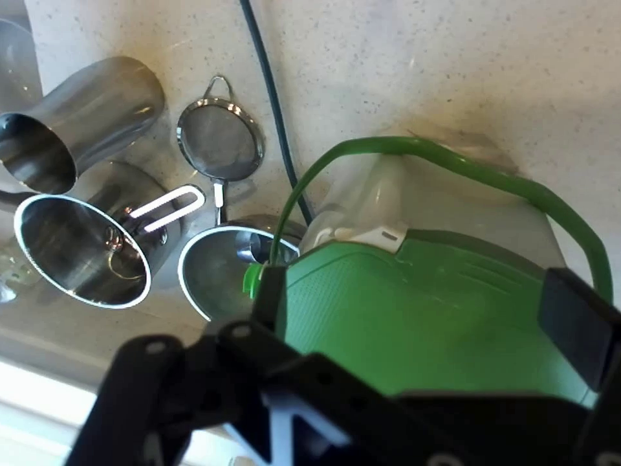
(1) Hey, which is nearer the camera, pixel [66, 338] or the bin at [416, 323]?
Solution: the bin at [416, 323]
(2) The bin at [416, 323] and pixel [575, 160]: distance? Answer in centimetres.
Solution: 31.9 cm
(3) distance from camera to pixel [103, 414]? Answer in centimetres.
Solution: 8.8 cm
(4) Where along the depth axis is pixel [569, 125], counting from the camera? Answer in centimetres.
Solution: 44.6 cm
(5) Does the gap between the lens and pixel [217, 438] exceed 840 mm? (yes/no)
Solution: no
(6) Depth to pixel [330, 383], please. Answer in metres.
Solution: 0.090 m
